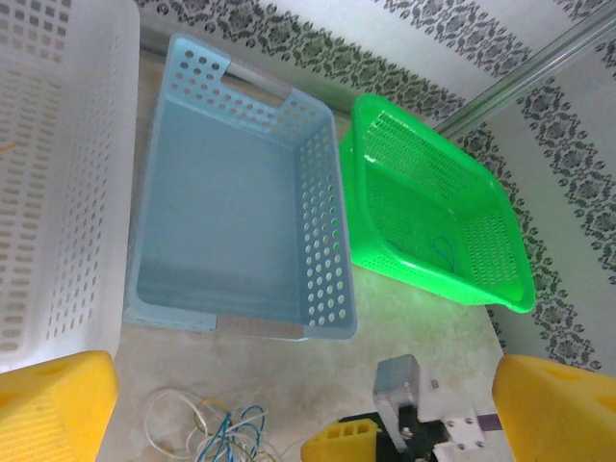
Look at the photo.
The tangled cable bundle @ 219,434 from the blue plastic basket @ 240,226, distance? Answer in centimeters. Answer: 20.8
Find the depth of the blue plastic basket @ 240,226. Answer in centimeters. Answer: 42.7
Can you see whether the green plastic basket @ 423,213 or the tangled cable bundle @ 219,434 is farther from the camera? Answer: green plastic basket
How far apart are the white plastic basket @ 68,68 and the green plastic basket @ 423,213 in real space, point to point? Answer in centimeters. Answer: 54.7
